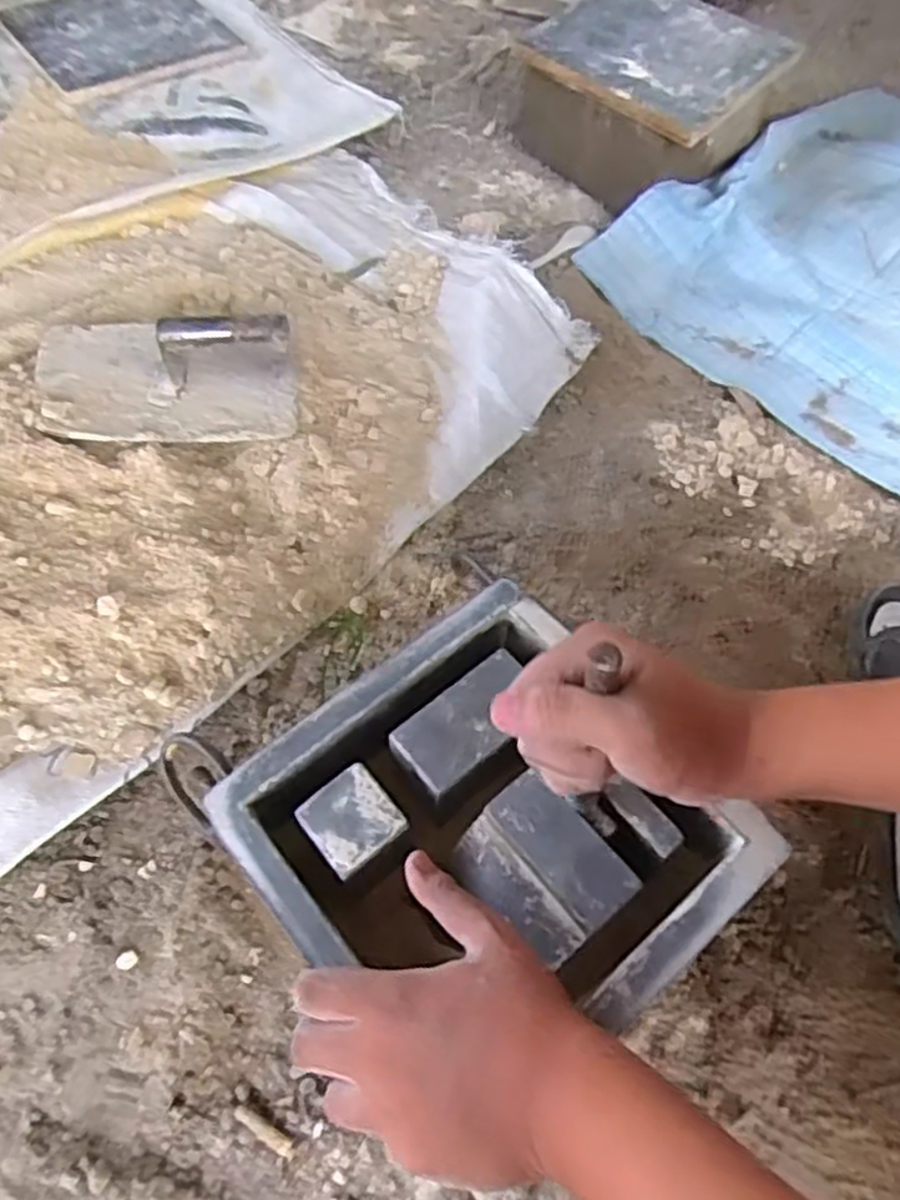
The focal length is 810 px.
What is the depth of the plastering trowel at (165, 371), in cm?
70.0
